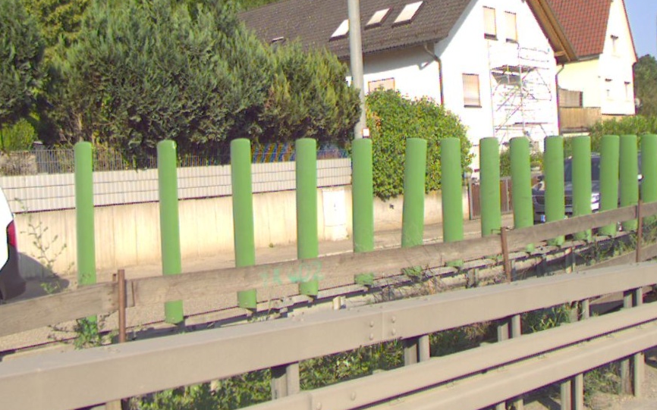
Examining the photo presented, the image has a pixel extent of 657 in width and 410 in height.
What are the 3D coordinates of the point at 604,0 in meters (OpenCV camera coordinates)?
(16.42, -11.98, 48.65)

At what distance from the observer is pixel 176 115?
13.7 metres

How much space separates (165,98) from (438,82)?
16999mm

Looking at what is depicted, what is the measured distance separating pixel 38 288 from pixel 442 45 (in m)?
20.8

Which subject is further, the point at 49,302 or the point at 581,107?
the point at 581,107

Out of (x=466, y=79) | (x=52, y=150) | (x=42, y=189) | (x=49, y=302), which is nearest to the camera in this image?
(x=49, y=302)

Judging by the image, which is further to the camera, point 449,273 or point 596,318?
point 596,318

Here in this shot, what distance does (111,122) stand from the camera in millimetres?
12749

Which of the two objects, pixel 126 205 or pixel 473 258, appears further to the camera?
pixel 126 205

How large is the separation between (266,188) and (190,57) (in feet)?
12.0

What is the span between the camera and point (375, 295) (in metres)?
6.71

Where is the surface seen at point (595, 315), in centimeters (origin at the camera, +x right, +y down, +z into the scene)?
(254, 103, 786)

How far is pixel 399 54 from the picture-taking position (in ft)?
96.7

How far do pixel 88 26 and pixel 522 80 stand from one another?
2272 centimetres

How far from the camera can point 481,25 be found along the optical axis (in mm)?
31372

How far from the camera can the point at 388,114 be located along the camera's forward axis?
19432 millimetres

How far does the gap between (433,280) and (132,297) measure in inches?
218

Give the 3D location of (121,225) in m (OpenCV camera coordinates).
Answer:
(-3.85, 0.38, 13.62)

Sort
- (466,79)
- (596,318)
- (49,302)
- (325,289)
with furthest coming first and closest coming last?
(466,79)
(49,302)
(596,318)
(325,289)

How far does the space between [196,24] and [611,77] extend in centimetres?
3912

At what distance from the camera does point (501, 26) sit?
32802mm

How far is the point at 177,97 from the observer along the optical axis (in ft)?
44.4

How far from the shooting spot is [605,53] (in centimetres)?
4714
